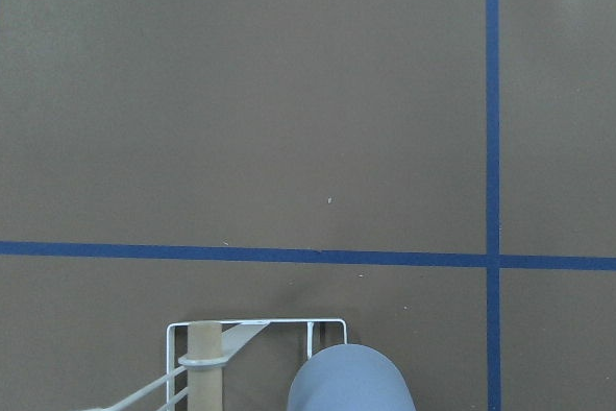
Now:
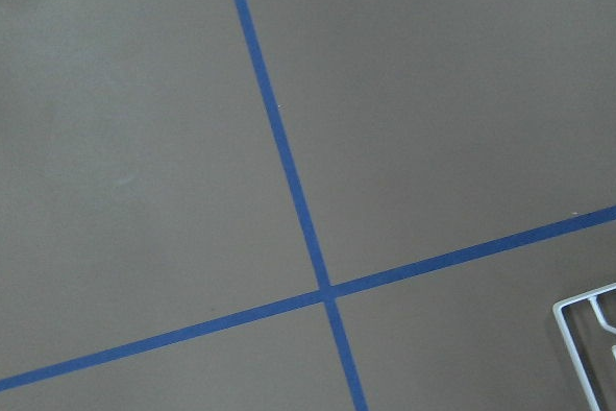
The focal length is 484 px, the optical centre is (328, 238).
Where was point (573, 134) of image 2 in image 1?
[252, 173]
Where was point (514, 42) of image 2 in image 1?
[232, 71]
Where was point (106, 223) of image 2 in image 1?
out of view
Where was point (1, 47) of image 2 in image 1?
out of view
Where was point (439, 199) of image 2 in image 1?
[113, 192]
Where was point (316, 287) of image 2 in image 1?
out of view
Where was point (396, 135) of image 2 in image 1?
[97, 118]
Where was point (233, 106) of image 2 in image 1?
out of view
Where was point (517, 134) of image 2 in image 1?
[204, 155]
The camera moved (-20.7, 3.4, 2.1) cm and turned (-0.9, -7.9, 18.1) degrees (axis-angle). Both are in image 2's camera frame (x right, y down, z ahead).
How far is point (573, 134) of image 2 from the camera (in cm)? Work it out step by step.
In image 1: (252, 173)
Lens distortion: small
With the camera's turn undone = (252, 173) rotated by (0.9, 7.9, -18.1) degrees = (301, 182)
Disparity in x = 301 − 573 = -272 px
Pixels from centre = 301 − 328 = -27 px
Depth = (focal length × move right − pixels from centre × move ahead) ÷ disparity = (484 × (-20.7) − (-27) × 2.1) ÷ (-272) = (-10018.8 − (-56.7)) ÷ (-272) = -9962.1 ÷ (-272) = 36.6 cm
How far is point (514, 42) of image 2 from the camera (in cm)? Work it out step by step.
In image 1: (232, 71)
Lens distortion: small
With the camera's turn undone = (232, 71) rotated by (0.9, 7.9, -18.1) degrees = (252, 94)
Disparity in x = 252 − 514 = -262 px
Pixels from centre = 252 − 328 = -76 px
Depth = (focal length × move right − pixels from centre × move ahead) ÷ disparity = (484 × (-20.7) − (-76) × 2.1) ÷ (-262) = (-10018.8 − (-159.6)) ÷ (-262) = -9859.2 ÷ (-262) = 37.6 cm
